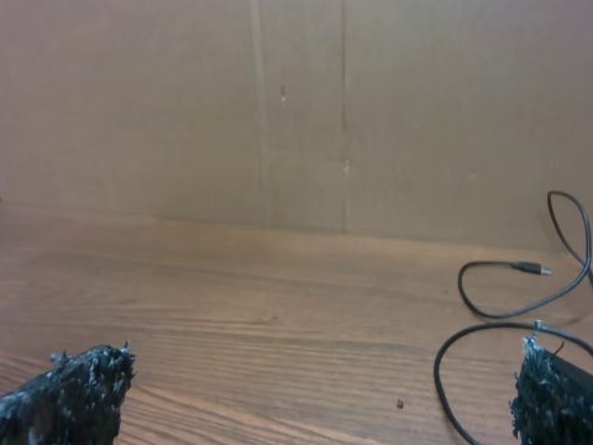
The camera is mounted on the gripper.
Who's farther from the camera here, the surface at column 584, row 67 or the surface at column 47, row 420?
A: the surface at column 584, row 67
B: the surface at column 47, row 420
A: the surface at column 584, row 67
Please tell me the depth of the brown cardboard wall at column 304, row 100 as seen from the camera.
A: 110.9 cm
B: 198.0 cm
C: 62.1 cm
C: 62.1 cm
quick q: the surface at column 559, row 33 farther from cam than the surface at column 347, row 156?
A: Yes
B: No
B: No
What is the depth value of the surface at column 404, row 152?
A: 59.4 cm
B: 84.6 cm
A: 59.4 cm
